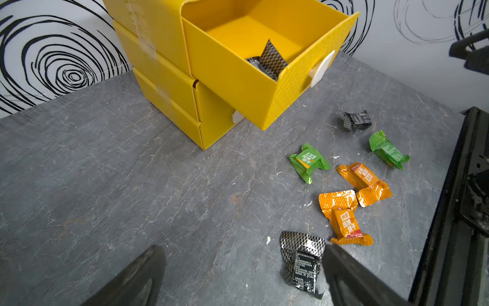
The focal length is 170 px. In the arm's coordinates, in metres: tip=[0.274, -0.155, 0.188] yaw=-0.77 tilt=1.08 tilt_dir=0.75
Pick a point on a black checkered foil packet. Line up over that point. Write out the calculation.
Black checkered foil packet: at (302, 260)
Where the gripper would land: (231, 270)
Gap right in the picture ≈ 0.101 m
Gap up in the picture ≈ 0.010 m
Picture right, in the arm's axes = (cos(yaw), sin(yaw)) = (cos(-0.77), sin(-0.77)) = (0.718, -0.696)
Picture up, in the arm's axes = (-sin(yaw), cos(yaw)) = (0.696, 0.718)
Move = gap right · picture right + gap up · picture up = 0.101 · (0.718, -0.696) + 0.010 · (0.696, 0.718) = (0.079, -0.063) m
Goal = tip + move = (0.274, -0.155) + (0.079, -0.063) = (0.353, -0.218) m
Length of the move = √(0.079² + (-0.063)²) = 0.101 m
Lined up before the move (within 0.02 m)? 0.101 ≥ 0.02, so no
